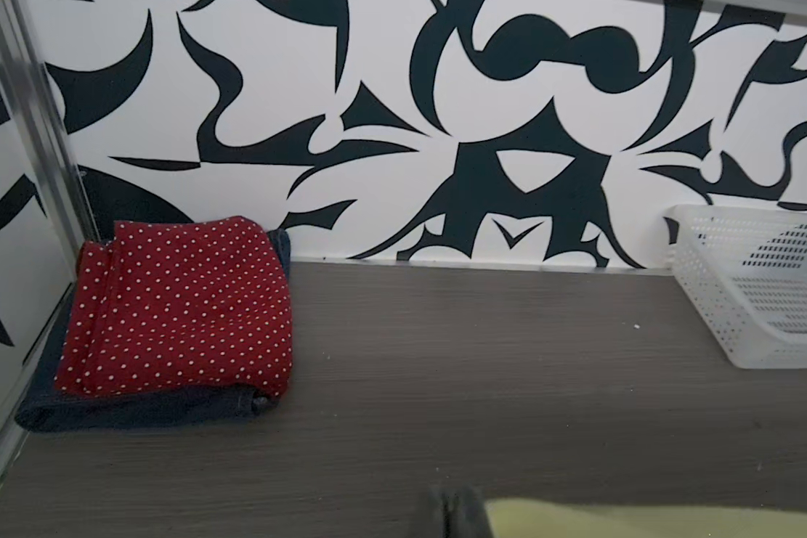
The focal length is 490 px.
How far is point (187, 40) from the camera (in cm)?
54.2
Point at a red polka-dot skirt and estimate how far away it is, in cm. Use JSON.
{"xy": [182, 300], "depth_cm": 52.0}
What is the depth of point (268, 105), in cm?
60.0
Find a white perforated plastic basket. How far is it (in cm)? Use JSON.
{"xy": [802, 297], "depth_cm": 82.3}
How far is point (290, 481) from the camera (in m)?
0.471
